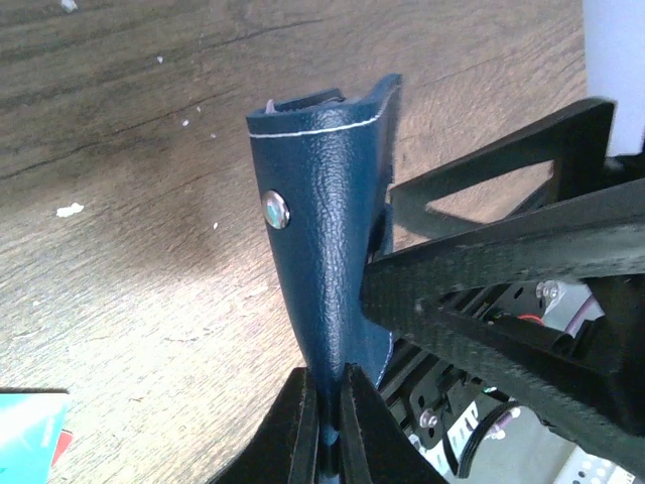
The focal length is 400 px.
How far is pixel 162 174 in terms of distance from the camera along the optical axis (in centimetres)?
17.7

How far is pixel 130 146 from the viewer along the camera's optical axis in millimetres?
167

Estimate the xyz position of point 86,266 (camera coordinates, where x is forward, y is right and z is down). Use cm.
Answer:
(16.4, -10.1, 0.9)

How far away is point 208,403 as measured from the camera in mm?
206

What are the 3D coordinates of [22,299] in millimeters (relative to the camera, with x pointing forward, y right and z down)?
(153, -119, 21)

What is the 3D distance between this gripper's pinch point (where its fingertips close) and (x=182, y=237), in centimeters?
12.0

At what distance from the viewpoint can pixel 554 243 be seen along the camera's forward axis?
0.235 feet

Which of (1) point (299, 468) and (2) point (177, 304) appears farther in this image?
(2) point (177, 304)

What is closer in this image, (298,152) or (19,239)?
(298,152)

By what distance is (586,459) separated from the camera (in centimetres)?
50.8

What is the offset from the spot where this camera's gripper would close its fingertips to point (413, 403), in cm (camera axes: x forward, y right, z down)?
(19.9, 6.5, 8.4)

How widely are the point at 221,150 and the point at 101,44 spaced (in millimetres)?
63

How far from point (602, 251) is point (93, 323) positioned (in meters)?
0.182

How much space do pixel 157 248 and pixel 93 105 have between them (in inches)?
2.53

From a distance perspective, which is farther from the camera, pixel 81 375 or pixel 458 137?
pixel 458 137

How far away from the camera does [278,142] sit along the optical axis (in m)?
0.061

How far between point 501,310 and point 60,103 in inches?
13.49

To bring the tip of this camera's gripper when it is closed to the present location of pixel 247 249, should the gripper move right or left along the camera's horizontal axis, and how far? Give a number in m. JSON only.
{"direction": "left", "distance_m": 0.042}

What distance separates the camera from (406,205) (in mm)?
152

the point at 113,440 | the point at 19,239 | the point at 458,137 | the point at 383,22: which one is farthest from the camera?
the point at 458,137

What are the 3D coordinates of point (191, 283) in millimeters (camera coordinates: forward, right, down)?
(192, -66, 19)

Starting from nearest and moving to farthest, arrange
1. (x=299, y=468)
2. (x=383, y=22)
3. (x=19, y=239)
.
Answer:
1. (x=299, y=468)
2. (x=19, y=239)
3. (x=383, y=22)

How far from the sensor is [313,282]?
0.069 metres

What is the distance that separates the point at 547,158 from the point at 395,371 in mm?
205

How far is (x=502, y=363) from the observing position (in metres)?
0.088

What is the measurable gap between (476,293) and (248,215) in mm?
223

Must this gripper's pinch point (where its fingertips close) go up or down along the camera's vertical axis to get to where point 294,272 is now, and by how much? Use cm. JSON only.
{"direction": "up", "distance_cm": 3.0}
